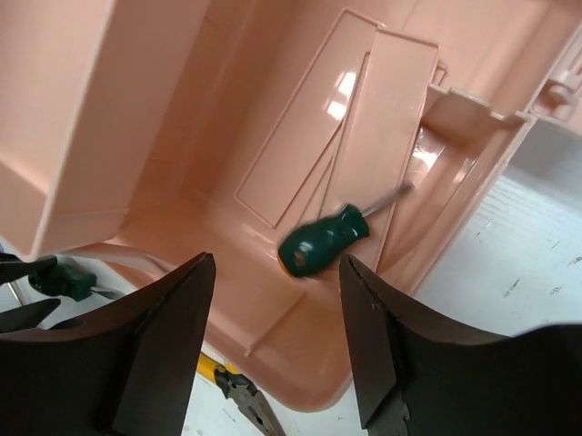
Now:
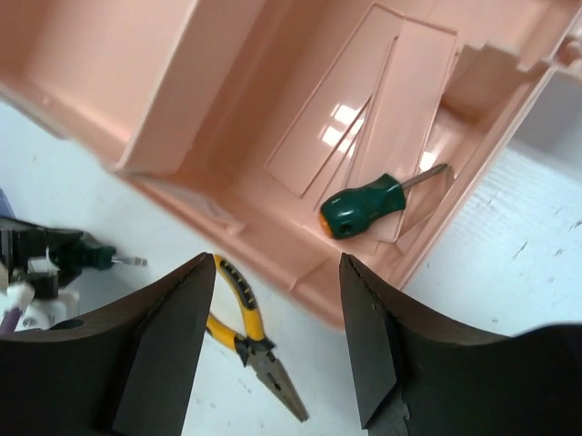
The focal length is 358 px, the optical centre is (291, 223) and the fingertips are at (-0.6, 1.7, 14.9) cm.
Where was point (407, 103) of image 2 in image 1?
[383, 127]
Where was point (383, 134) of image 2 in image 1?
[357, 160]
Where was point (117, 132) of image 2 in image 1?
[38, 182]
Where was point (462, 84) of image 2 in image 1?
[438, 116]
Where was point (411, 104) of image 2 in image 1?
[387, 129]
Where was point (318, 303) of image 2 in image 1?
[277, 370]
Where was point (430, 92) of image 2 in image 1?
[407, 116]
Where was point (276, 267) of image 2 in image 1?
[233, 327]
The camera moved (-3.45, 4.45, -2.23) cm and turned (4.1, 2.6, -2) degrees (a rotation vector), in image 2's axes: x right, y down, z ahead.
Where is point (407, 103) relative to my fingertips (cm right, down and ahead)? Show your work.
Match in image 1: (383, 127)
Lens distortion: small
With the camera's turn undone = (383, 127) rotated by (-4.1, -2.6, 2) degrees = (367, 158)
Disparity in y = 158 − 103 = 55 px
Pixels from centre = 158 − 223 = -65 px
Depth = (focal length × move down − pixels from centre × move ahead) / disparity = (358 × 4.45 − (-65) × (-2.23)) / 55 = (1593.1 − 144.95) / 55 = 1448.15 / 55 = 26.3 cm
Right of the camera ≈ 8.6 cm
Down from the camera ≈ -8.9 cm
Offset = (right, down, depth) − fingertips = (8.6, -8.9, 26.3) − (-0.6, 1.7, 14.9) = (9.2, -10.6, 11.4) cm
If I closed now, would that point be between the fingertips? no
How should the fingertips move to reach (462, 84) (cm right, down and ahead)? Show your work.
Match in image 1: (438, 116)
Lens distortion: small
With the camera's turn undone = (438, 116) rotated by (-4.1, -2.6, 2) degrees = (420, 150)
Disparity in y = 150 − 84 = 66 px
Pixels from centre = 150 − 223 = -73 px
Depth = (focal length × move down − pixels from centre × move ahead) / disparity = (358 × 4.45 − (-73) × (-2.23)) / 66 = (1593.1 − 162.79) / 66 = 1430.31 / 66 = 21.7 cm
Right of the camera ≈ 10.5 cm
Down from the camera ≈ -8.5 cm
Offset = (right, down, depth) − fingertips = (10.5, -8.5, 21.7) − (-0.6, 1.7, 14.9) = (11.1, -10.2, 6.8) cm
If I closed now, would that point be between the fingertips? no
